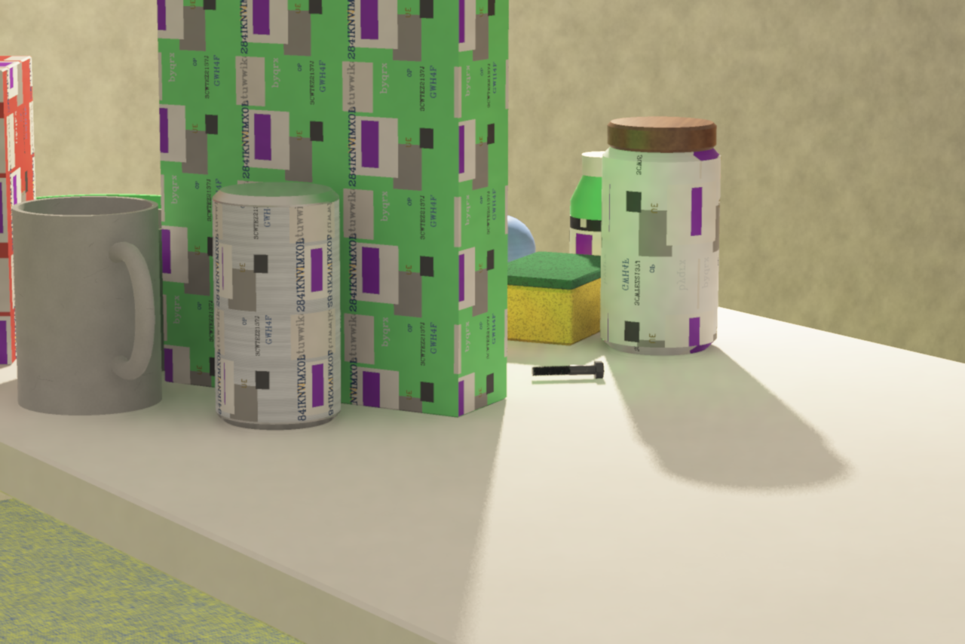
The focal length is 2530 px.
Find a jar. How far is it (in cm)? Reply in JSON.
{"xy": [660, 235], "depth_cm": 148.9}
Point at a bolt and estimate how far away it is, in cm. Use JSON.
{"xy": [571, 370], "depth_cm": 143.9}
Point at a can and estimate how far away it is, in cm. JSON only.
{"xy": [277, 305], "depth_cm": 129.6}
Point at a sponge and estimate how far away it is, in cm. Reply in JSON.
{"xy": [553, 298], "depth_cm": 153.4}
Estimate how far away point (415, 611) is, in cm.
100.1
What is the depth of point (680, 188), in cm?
148.5
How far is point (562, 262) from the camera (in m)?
1.593
